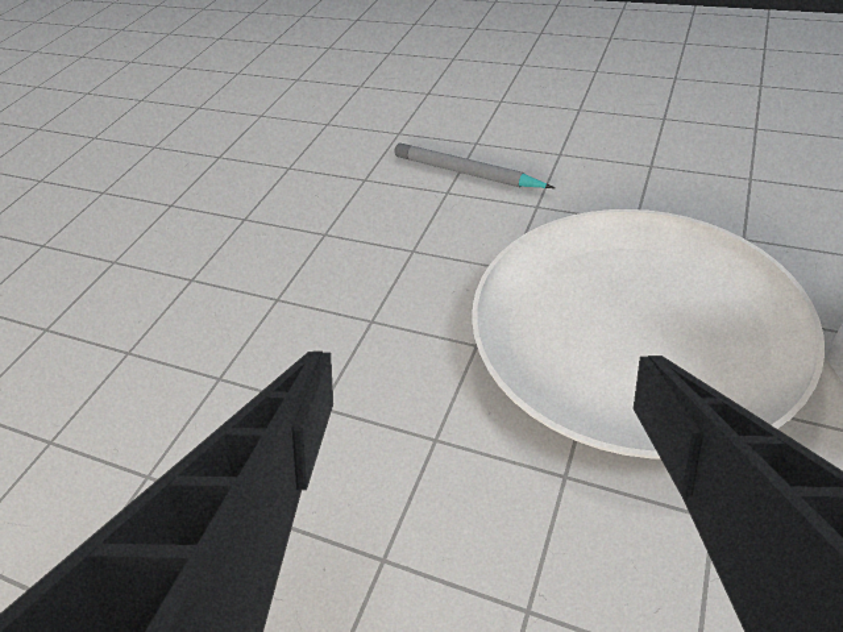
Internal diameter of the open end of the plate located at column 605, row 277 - 14.0 centimetres
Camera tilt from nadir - 44°
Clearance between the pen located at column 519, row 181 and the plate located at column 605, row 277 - 4.1 centimetres
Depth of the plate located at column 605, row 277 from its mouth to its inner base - 1.2 centimetres
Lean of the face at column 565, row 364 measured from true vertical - 90°
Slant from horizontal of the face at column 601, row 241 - 26°
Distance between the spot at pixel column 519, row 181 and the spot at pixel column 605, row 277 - 8.8 centimetres
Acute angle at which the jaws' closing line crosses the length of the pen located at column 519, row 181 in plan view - 29°
